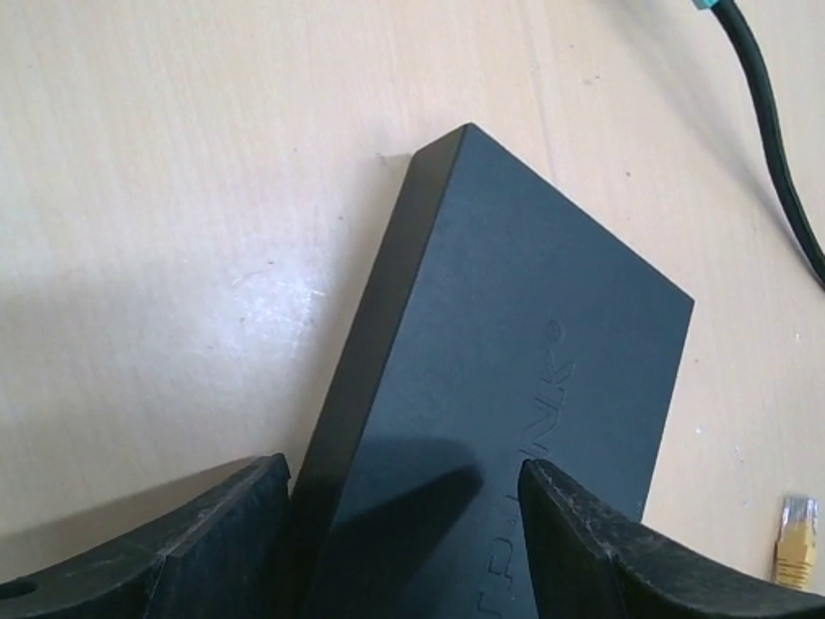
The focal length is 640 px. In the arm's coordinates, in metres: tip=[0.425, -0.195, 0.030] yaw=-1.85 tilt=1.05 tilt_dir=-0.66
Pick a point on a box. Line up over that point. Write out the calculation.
Box: pixel (503, 342)
Where the gripper would land: (401, 469)
Error right in the picture ≈ 0.025 m
Error up in the picture ≈ 0.030 m
Picture right, in the arm's axes = (cos(yaw), sin(yaw)) = (cos(-1.85), sin(-1.85)) = (-0.276, -0.961)
Picture up, in the arm's axes = (-sin(yaw), cos(yaw)) = (0.961, -0.276)
Move = error right × picture right + error up × picture up = 0.025 × (-0.276, -0.961) + 0.030 × (0.961, -0.276) = (0.022, -0.032) m
New position = tip + move = (0.425, -0.195) + (0.022, -0.032) = (0.447, -0.227) m
Distance to move = √(0.022² + (-0.032)²) = 0.039 m
Lined up before moving (within 0.02 m)? 0.039 ≥ 0.02, so no
